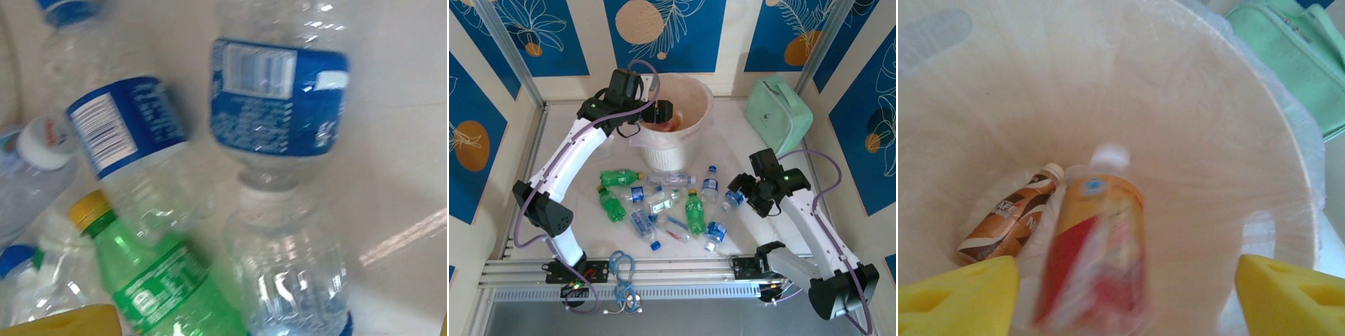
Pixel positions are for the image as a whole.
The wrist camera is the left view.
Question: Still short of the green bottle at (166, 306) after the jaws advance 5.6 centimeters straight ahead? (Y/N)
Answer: Y.

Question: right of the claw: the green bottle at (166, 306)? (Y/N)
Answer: N.

